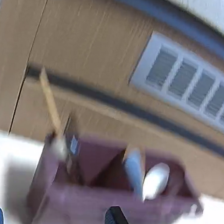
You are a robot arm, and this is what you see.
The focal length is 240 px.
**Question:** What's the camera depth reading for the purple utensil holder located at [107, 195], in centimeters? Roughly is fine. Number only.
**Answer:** 21

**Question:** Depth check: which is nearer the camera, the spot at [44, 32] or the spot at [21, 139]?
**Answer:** spot at [44, 32]

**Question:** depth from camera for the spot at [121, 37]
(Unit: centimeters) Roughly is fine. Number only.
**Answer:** 32

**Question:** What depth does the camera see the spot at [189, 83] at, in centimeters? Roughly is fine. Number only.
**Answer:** 36

